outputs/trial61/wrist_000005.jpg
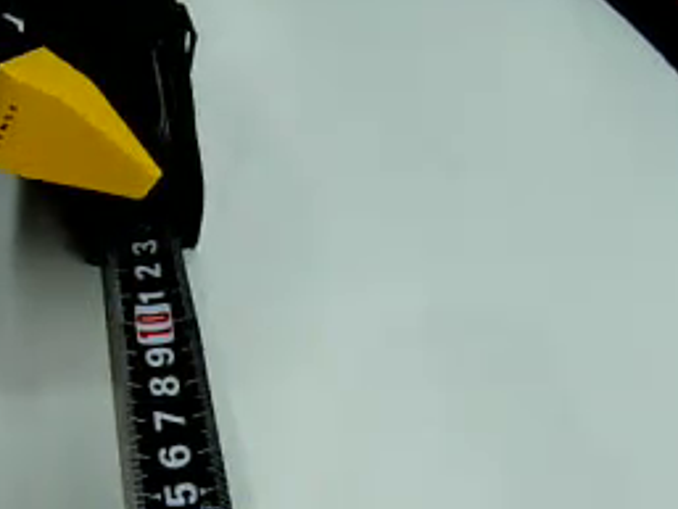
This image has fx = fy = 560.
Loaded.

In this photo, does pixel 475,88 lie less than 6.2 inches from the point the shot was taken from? No.
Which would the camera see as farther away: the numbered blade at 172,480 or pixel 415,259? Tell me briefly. pixel 415,259
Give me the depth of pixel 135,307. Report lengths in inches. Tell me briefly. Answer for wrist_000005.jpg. The camera is 5.5 inches from pixel 135,307.
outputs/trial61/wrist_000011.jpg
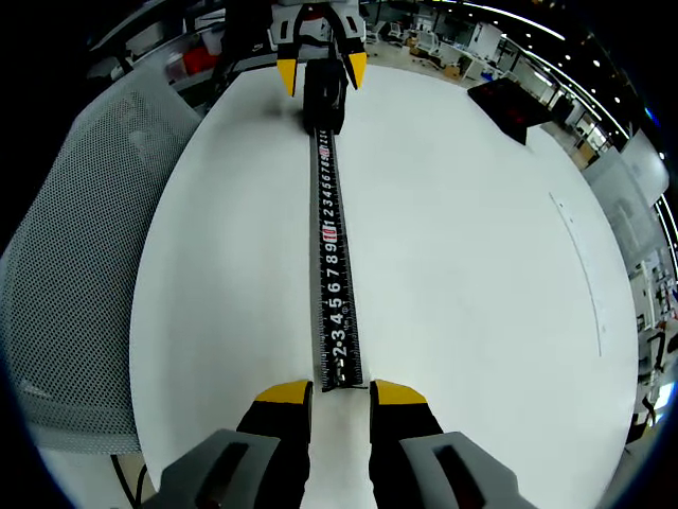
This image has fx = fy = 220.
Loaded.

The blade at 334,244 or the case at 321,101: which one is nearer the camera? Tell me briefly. The blade, I think.
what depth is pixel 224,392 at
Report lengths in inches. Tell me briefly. I'd say 4.6 inches.
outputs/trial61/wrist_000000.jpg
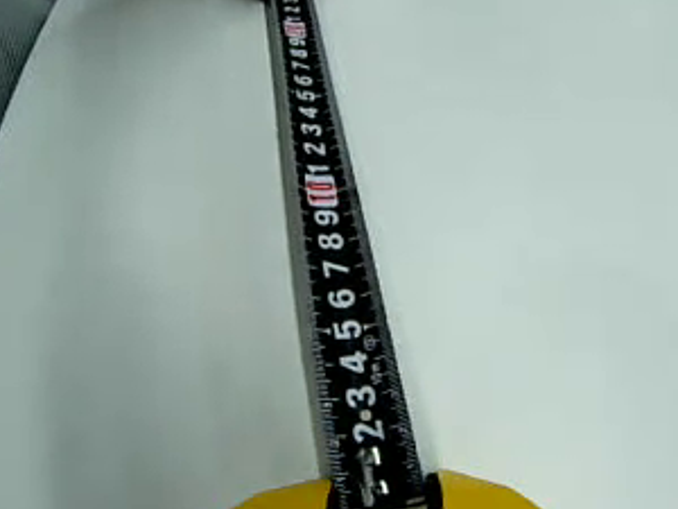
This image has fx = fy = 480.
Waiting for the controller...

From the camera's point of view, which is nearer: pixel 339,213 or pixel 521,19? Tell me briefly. Pixel 339,213.
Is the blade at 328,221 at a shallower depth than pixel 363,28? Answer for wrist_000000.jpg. Yes.
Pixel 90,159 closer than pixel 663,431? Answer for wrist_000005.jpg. Yes.
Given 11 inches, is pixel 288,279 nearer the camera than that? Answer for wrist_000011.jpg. Yes.
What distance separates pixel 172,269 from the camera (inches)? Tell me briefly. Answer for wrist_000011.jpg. It's roughly 5.7 inches from the lens.
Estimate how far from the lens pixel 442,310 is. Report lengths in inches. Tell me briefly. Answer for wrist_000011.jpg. Somewhere near 6.0 inches.
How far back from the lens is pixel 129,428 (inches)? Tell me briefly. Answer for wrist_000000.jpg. Maybe 5.5 inches.
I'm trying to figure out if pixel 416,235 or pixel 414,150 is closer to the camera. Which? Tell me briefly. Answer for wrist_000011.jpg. pixel 416,235
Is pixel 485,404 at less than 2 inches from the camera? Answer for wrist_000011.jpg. No.
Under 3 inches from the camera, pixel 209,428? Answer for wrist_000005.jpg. No.
